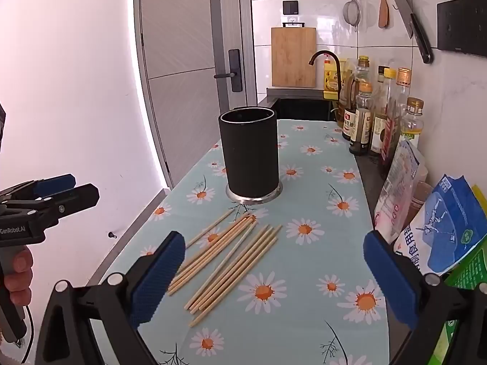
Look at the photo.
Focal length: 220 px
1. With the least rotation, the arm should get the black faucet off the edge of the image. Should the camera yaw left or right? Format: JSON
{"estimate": "left"}
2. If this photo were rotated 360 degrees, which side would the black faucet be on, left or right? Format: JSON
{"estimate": "right"}
